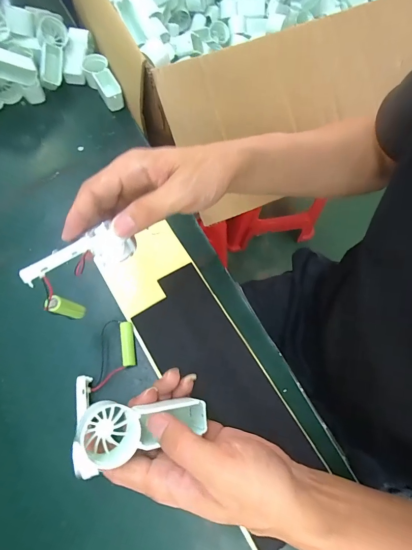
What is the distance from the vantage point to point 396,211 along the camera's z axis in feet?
0.992

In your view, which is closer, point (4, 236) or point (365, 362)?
point (365, 362)

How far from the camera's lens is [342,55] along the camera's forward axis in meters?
0.432

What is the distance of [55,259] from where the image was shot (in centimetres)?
24.7

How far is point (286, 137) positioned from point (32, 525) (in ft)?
1.514

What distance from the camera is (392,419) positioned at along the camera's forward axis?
34.0 cm

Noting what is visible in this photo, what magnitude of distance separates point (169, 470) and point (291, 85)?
1.544 ft

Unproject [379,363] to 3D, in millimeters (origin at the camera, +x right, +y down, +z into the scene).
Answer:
(193, 99, 353)

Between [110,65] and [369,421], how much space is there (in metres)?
0.630

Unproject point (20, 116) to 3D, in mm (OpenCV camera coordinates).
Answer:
(-293, -251, 501)

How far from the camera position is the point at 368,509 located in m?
0.237

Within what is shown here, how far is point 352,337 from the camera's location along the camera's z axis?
39.1 cm

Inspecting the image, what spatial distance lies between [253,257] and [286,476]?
1.112 m

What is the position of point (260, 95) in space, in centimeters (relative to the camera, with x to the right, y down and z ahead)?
(7.4, -24.4, 43.2)

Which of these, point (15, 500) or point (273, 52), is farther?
point (273, 52)

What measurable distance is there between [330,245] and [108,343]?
1.194 m

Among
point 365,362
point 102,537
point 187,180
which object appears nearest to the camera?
point 187,180

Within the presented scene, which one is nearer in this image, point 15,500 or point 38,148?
point 15,500

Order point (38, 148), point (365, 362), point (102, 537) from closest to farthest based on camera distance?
point (102, 537)
point (365, 362)
point (38, 148)

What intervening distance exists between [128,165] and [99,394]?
245 mm

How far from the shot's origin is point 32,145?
0.486 meters

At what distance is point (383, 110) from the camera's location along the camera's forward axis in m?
0.320

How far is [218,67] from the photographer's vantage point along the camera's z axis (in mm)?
404
